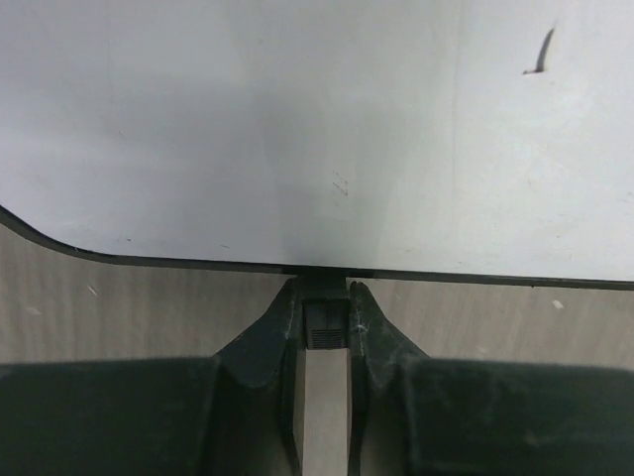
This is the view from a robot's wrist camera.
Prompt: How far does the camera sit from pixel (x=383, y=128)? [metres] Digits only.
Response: 0.096

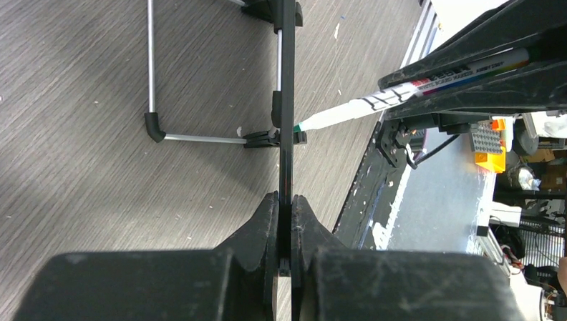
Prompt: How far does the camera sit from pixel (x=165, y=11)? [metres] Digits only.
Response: 0.279

